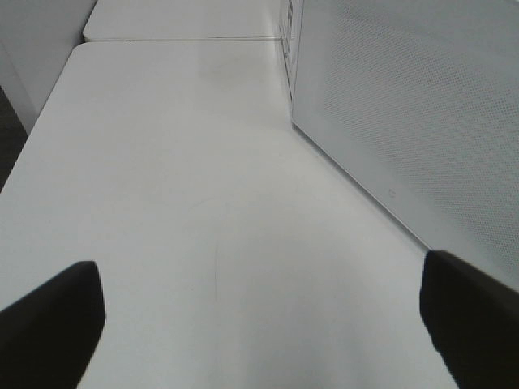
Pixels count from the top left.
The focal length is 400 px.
The separation between the fingertips and the white microwave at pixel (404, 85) measures 27.8 centimetres.
